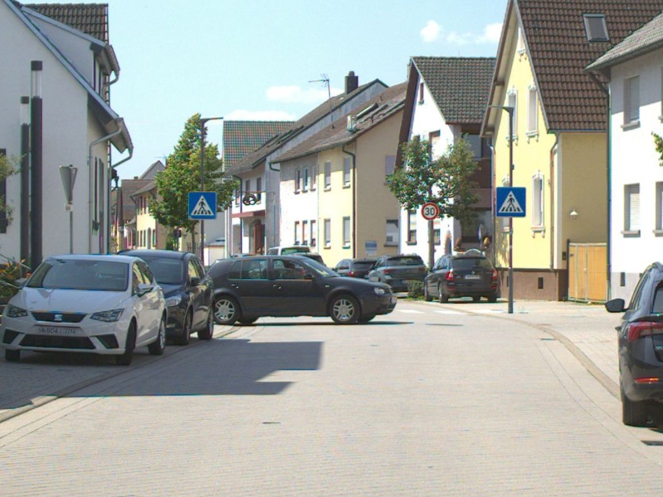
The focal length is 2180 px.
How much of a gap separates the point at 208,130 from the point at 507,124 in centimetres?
1182

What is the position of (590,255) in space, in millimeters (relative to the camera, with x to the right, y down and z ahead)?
(7795, 194, 65388)

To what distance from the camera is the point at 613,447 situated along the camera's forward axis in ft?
57.3

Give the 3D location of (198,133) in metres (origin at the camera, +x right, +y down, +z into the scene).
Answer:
(-4.06, -3.49, 66.56)

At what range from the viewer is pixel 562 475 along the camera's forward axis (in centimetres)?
1484

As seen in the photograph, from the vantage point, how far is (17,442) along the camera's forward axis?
694 inches

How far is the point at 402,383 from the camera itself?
25130 millimetres

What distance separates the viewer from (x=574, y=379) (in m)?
26.9

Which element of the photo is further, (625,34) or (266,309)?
(625,34)

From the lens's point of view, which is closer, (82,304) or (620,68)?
(82,304)

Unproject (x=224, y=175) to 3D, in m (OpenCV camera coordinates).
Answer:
(-3.28, -2.23, 66.35)

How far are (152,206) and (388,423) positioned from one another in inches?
1552

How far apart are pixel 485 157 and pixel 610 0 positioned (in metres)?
6.86

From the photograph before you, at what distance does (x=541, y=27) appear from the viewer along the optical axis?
69.9m

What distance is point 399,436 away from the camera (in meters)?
17.8

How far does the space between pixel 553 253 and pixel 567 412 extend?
1856 inches

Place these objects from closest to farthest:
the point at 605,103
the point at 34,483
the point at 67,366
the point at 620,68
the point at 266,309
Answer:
1. the point at 34,483
2. the point at 67,366
3. the point at 266,309
4. the point at 620,68
5. the point at 605,103

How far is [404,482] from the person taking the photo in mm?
14101

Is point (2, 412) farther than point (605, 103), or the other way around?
point (605, 103)

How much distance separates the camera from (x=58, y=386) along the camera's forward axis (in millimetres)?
24324

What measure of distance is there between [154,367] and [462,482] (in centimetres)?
1480

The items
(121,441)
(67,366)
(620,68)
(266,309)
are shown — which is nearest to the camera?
(121,441)

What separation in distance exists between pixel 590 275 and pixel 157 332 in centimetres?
3710
